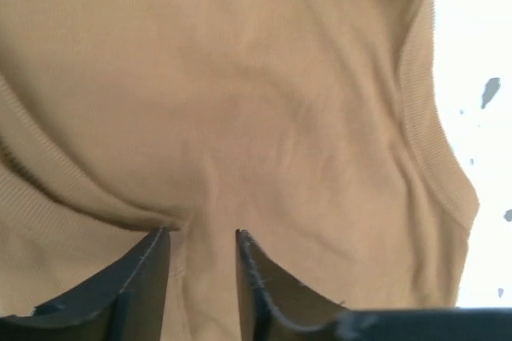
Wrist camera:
What is the current distance between the fingertips and the tan cloth at pixel (208, 94)? [mm] Answer: 74 millimetres.
